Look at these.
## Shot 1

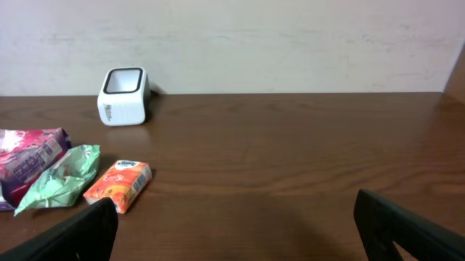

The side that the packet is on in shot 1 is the left.
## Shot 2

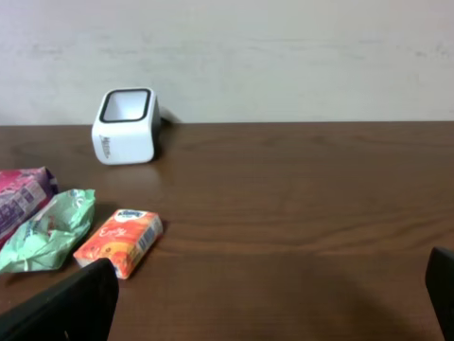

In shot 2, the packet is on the left.
